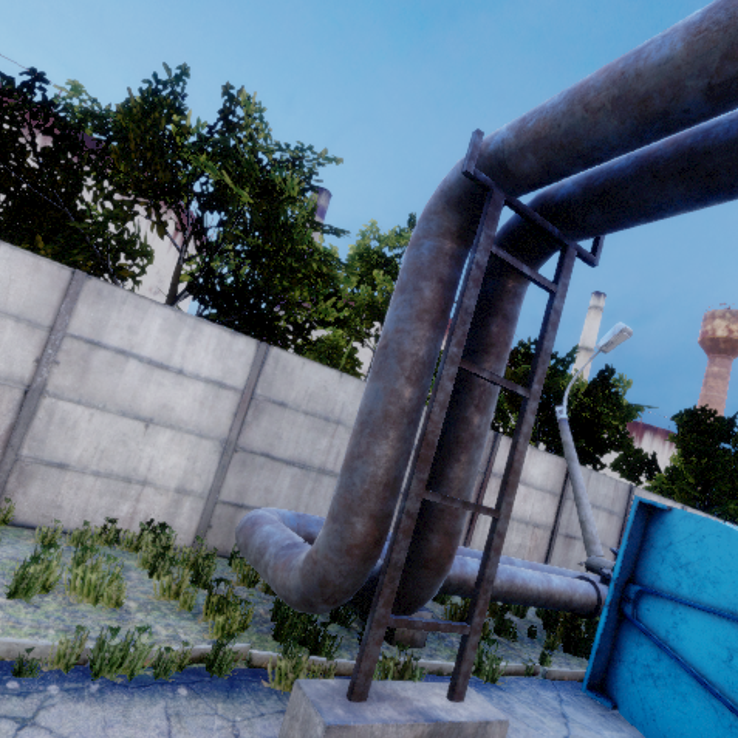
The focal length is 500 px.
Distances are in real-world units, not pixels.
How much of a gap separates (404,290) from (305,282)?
732 centimetres

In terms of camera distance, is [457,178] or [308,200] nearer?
[457,178]

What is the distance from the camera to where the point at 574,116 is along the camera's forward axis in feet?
11.3

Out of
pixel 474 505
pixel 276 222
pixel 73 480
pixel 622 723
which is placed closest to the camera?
pixel 474 505

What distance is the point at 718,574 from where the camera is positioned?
564cm

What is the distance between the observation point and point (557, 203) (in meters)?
4.53

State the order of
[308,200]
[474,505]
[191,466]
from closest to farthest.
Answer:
[474,505]
[191,466]
[308,200]

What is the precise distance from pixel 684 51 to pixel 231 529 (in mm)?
8329

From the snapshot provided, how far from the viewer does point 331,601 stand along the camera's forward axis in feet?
14.0

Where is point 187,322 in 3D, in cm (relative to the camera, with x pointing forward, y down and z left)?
(819, -74, 294)

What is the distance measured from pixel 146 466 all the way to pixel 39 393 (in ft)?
5.92

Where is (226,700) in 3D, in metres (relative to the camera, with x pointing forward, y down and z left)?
(4.16, 2.86, 1.22)

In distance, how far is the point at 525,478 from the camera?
11970mm

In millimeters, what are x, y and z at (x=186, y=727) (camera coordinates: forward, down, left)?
(3641, 2723, 1378)

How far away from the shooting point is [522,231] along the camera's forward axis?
16.0 ft

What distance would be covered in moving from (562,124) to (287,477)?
23.3 ft

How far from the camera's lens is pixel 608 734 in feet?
18.5

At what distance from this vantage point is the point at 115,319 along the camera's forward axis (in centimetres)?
768

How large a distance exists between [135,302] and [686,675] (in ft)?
29.5

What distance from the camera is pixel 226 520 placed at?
8.40m

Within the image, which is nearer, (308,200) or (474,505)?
(474,505)

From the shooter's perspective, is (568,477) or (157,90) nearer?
(157,90)

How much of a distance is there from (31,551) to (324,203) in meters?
73.9
